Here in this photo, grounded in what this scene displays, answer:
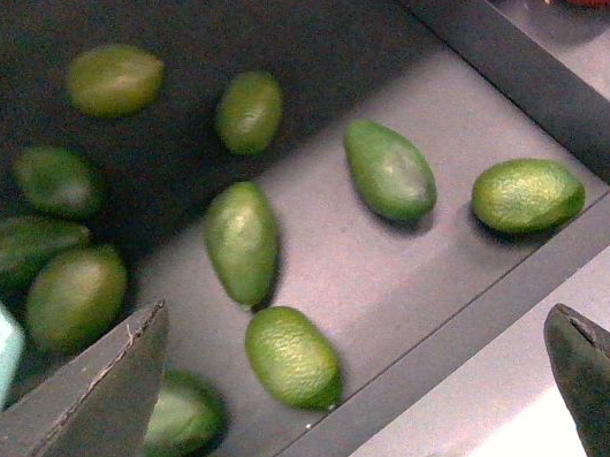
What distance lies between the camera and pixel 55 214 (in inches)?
15.49

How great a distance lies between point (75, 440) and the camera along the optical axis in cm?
6.9

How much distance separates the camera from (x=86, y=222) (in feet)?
1.369

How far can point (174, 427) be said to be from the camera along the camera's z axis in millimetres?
303

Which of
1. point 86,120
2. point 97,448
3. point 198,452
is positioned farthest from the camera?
point 86,120

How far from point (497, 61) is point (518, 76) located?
0.079 feet

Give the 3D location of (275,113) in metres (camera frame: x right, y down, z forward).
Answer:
(-0.026, -0.103, 0.408)

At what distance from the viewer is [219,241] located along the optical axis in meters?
0.350

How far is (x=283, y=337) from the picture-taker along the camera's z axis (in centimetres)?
31.9

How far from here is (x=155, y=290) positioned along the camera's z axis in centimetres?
38.7

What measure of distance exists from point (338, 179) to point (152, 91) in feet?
0.669

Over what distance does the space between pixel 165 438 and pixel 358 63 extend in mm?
366

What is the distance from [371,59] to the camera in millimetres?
452

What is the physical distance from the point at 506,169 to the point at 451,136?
0.081m

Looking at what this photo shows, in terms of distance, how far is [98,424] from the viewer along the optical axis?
7.5cm

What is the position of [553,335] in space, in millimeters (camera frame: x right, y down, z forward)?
(53, 23, 97)

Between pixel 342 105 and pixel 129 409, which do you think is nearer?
pixel 129 409

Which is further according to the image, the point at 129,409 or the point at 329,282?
the point at 329,282

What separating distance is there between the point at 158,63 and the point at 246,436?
34.7 cm

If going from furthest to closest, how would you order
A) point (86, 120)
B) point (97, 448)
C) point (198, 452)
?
point (86, 120) → point (198, 452) → point (97, 448)

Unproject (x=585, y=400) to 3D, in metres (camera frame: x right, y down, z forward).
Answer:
(0.053, 0.033, 0.086)

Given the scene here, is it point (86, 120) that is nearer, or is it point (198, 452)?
point (198, 452)

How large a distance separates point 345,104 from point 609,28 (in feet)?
0.816
